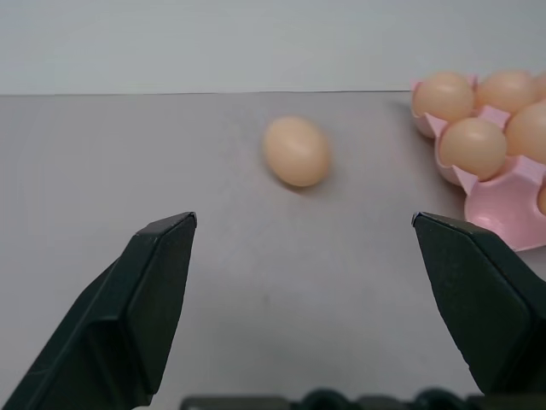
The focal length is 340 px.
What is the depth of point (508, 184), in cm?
21.1
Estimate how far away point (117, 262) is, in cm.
6.9
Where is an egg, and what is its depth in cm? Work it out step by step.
Pixel: (296, 147)
Edges: (296, 117), (296, 185)
Size in the image = 185 − 117 = 68 px
Physical size ≈ 4.4 cm
Distance = focal length × physical size / size in the image = 340 × 4.4 / 68 = 22.0 cm
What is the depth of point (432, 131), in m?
0.232
